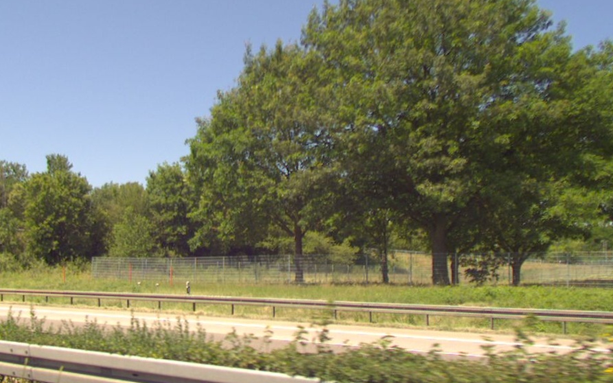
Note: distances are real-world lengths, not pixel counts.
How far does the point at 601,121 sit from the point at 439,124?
11.2 meters

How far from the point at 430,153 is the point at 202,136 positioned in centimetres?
2138

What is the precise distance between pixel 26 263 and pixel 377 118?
5137cm

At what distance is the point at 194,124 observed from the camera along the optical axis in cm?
4709

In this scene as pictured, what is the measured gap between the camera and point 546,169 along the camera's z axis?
3915 centimetres

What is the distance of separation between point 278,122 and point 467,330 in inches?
782

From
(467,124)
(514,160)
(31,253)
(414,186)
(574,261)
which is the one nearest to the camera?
(574,261)

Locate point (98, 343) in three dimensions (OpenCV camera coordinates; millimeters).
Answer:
(-4440, 3149, 14010)

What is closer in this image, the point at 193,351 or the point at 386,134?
the point at 193,351

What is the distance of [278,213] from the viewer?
47.8m

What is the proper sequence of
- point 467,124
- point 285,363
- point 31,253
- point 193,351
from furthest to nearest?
point 31,253, point 467,124, point 193,351, point 285,363

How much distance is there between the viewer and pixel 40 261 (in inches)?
2844

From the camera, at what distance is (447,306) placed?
89.0ft

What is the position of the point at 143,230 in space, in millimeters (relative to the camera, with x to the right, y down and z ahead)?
(-16046, 3624, 65912)

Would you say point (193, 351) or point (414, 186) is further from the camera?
point (414, 186)

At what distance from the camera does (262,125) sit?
41835mm

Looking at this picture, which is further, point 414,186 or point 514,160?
point 514,160

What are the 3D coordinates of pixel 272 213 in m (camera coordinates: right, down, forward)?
(-2.56, 1.61, 50.42)

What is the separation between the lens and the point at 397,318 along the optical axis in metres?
26.6

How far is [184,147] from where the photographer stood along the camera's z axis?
4448cm

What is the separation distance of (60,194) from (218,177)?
38927mm

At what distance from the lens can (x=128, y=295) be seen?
36.1 metres

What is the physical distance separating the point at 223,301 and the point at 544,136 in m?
20.6
